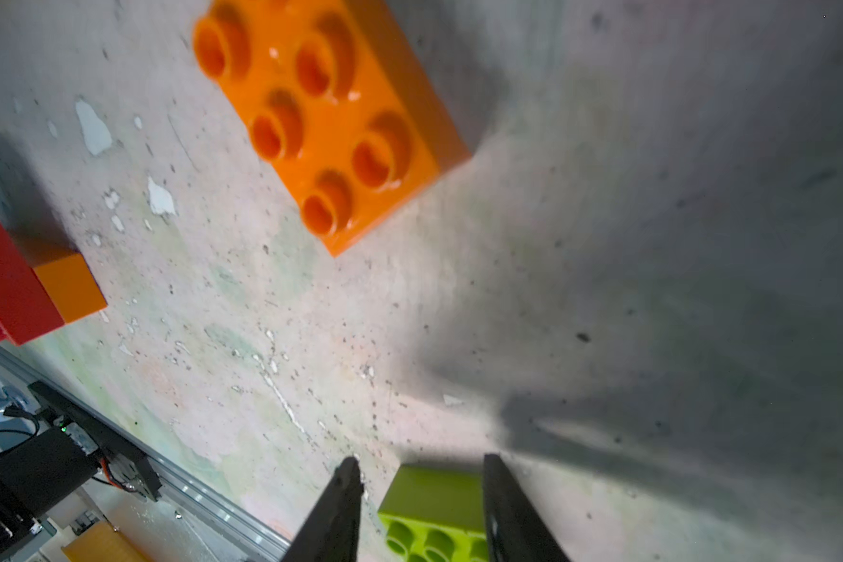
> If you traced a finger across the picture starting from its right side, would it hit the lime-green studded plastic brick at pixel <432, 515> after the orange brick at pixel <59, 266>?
no
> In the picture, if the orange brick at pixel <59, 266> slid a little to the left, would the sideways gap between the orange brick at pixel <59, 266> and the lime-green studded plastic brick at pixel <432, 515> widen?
yes
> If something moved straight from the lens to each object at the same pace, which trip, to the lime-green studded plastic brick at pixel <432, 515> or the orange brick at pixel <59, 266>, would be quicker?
the lime-green studded plastic brick
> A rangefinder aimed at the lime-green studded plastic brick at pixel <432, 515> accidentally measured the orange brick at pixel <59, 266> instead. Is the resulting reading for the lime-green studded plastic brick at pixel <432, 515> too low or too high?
too high
